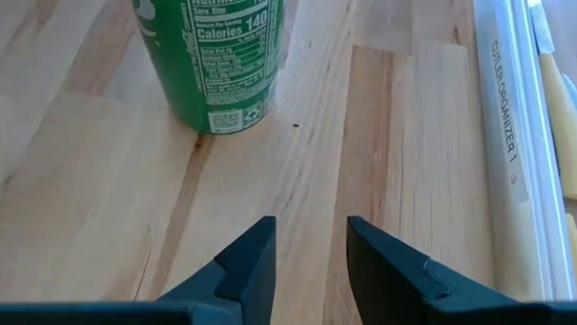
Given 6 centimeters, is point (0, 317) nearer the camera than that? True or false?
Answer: true
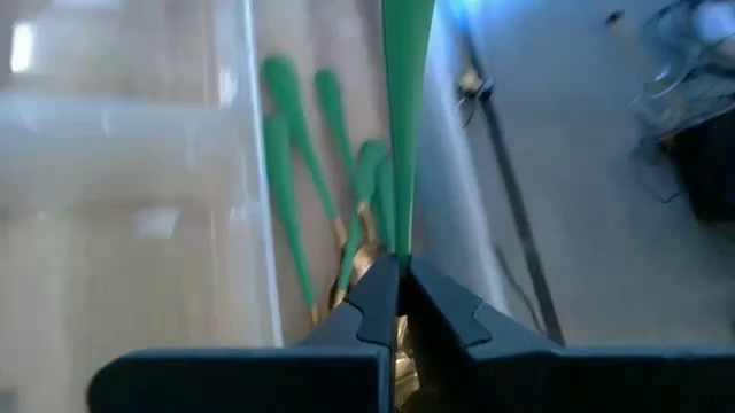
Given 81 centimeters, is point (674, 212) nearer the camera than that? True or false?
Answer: false
